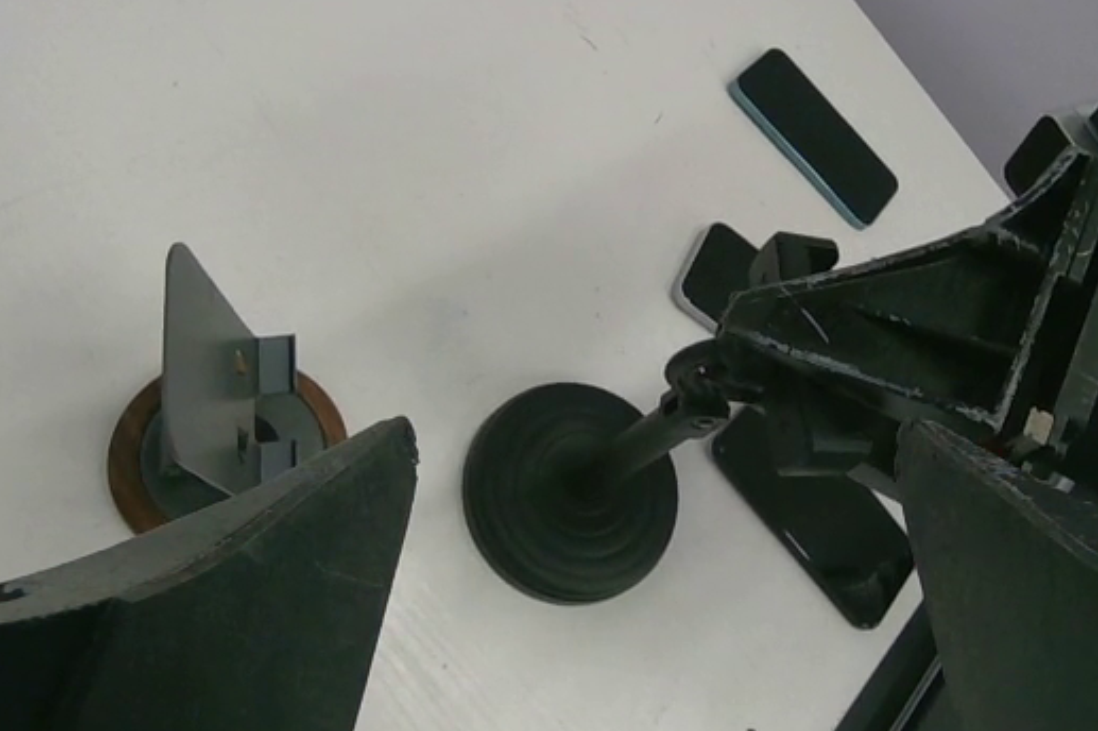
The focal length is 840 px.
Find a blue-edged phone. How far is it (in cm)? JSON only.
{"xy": [774, 90], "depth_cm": 61.3}
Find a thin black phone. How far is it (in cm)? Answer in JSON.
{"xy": [831, 521], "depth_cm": 49.6}
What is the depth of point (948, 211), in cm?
67.6
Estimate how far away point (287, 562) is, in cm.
9.9
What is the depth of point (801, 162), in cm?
60.2
